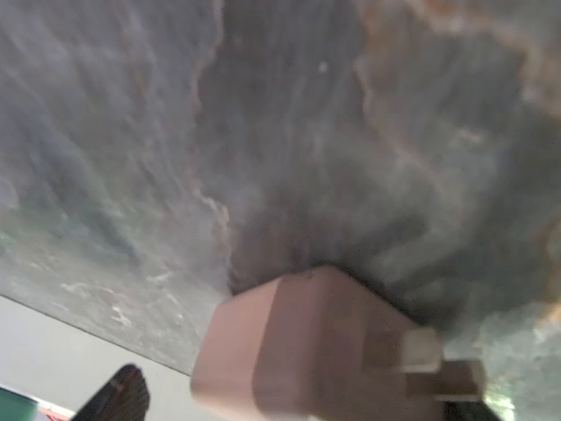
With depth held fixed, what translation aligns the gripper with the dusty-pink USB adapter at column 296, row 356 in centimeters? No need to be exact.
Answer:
0 right, 3 up
